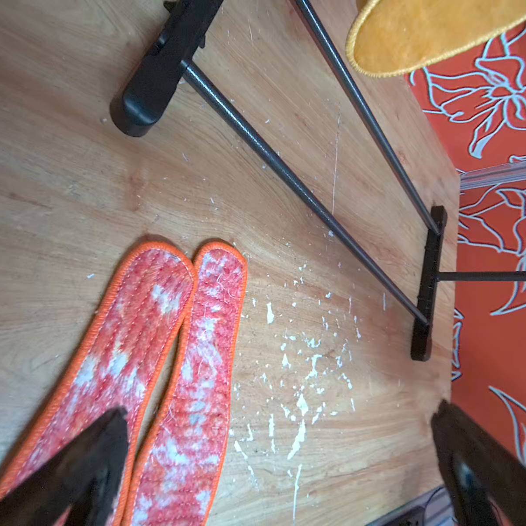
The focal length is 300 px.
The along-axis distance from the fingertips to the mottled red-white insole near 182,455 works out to 7.5 centimeters.
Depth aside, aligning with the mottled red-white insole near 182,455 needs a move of 6.8 centimeters left and 14.4 centimeters down.
